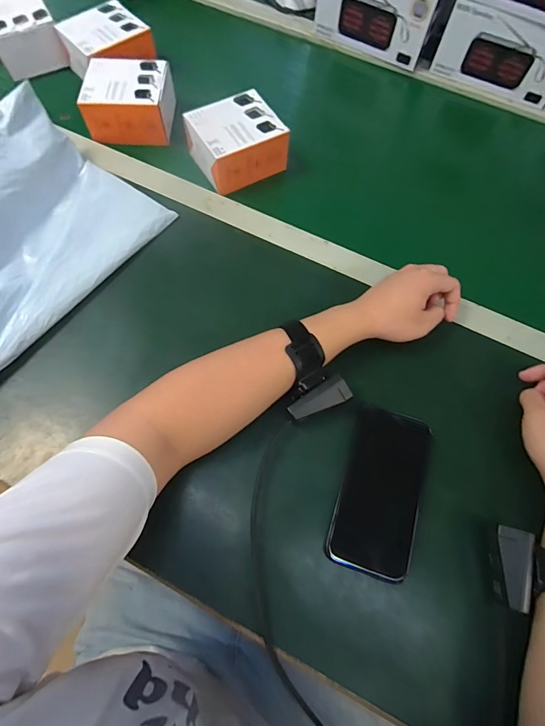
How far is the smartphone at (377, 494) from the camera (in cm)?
38.8
